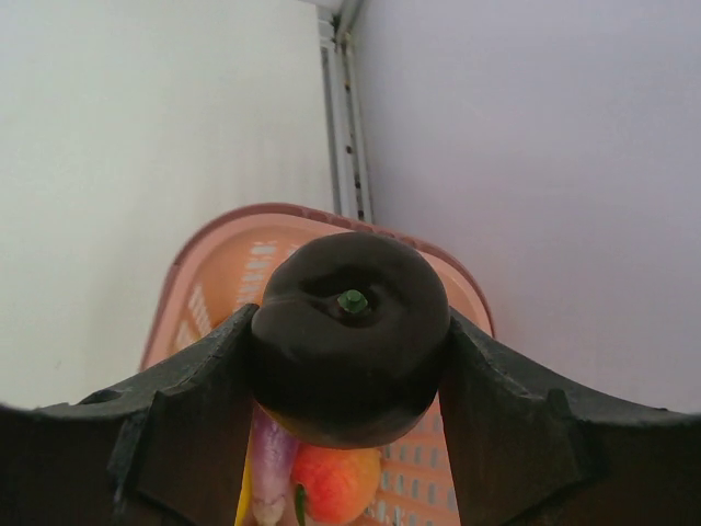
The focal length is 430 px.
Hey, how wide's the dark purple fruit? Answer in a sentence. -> The real-world width of the dark purple fruit is close to 53 mm.
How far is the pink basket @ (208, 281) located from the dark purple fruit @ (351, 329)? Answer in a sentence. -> A string stretched from the pink basket to the dark purple fruit would measure 166 mm.
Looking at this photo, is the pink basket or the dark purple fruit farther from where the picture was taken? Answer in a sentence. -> Between the dark purple fruit and the pink basket, the one that lies farther from the camera is the pink basket.
